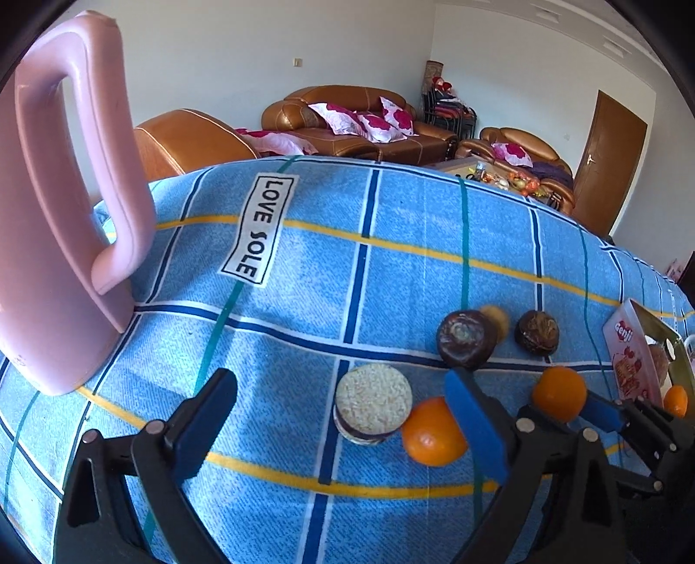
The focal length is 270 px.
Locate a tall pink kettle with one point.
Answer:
(52,243)

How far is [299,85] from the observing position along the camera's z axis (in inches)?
73.21

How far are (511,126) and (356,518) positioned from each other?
4308 mm

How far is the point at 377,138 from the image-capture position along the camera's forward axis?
193.1 centimetres

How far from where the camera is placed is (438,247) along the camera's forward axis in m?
0.188

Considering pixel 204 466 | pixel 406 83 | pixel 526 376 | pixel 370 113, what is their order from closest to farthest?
pixel 204 466 → pixel 526 376 → pixel 370 113 → pixel 406 83

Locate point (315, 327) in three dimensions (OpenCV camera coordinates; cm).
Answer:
(-1.5, 1.9, 16.2)

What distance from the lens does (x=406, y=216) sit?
7.59 inches

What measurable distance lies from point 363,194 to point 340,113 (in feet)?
6.600

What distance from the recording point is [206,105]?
142.9cm

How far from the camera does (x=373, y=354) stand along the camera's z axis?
6.04 inches

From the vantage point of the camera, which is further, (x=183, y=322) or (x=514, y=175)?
(x=514, y=175)

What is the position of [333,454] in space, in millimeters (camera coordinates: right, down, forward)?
(-3, 75, 110)

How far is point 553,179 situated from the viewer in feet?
6.853

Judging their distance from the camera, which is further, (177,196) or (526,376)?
(177,196)

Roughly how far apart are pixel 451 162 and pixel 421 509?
6.451 ft

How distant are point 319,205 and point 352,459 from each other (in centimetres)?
16.8

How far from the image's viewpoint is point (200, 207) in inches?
7.59

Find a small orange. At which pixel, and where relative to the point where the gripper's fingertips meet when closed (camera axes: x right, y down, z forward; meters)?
(429, 434), offset (0.039, 0.024, -0.032)
